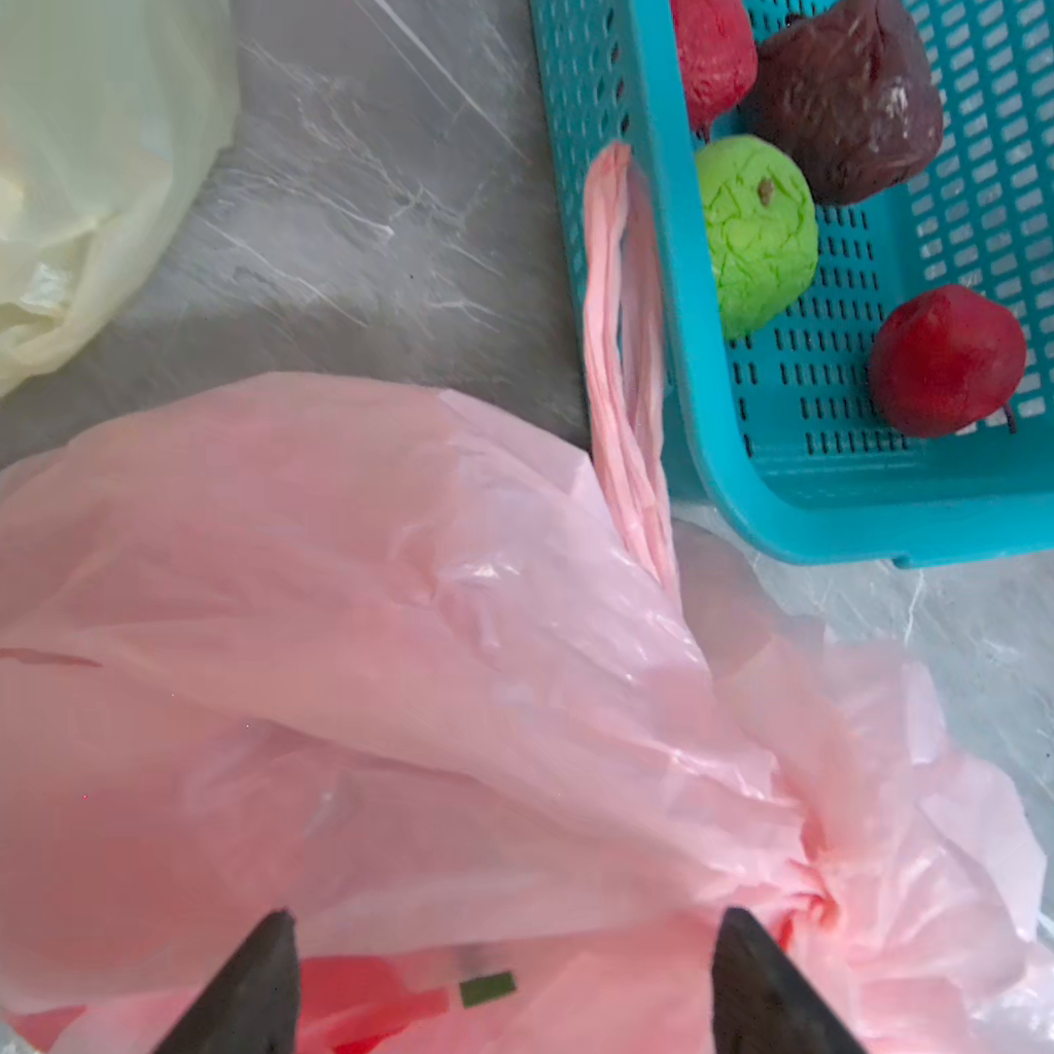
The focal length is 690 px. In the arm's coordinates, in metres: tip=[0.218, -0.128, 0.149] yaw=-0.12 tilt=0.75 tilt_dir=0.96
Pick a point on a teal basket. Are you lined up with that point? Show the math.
Teal basket: pixel (1052, 209)
Going straight down, the gripper lands at: (341, 803)
Error right in the picture ≈ 0.284 m
Error up in the picture ≈ 0.227 m
Picture right, in the arm's axes = (cos(yaw), sin(yaw)) = (cos(-0.12), sin(-0.12)) = (0.993, -0.120)
Picture up, in the arm's axes = (-sin(yaw), cos(yaw)) = (0.120, 0.993)
Move = error right * picture right + error up * picture up = 0.284 * (0.993, -0.120) + 0.227 * (0.120, 0.993) = (0.309, 0.191) m
Goal = tip + move = (0.218, -0.128) + (0.309, 0.191) = (0.527, 0.063) m
Length of the move = sqrt(0.309^2 + 0.191^2) = 0.363 m
Lined up (within 0.02 m)? 0.363 >= 0.02, so no
